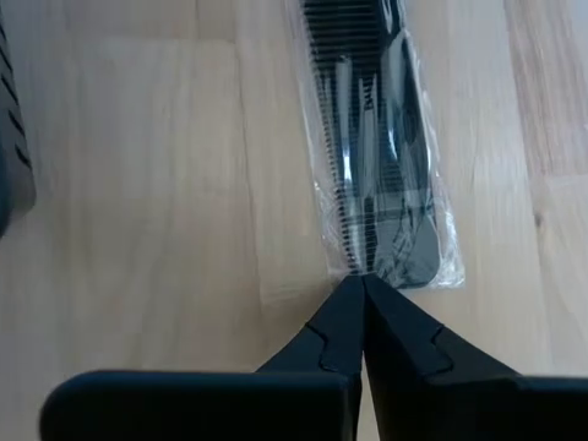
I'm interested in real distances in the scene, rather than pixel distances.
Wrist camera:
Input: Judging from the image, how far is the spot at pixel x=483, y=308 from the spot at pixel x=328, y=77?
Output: 7.1 cm
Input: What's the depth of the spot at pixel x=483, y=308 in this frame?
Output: 10.1 cm
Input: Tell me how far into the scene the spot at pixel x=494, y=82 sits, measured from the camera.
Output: 10.6 cm
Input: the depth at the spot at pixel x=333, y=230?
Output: 9.3 cm
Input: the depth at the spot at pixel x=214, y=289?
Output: 8.7 cm
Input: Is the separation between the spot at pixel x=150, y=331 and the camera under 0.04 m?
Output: no
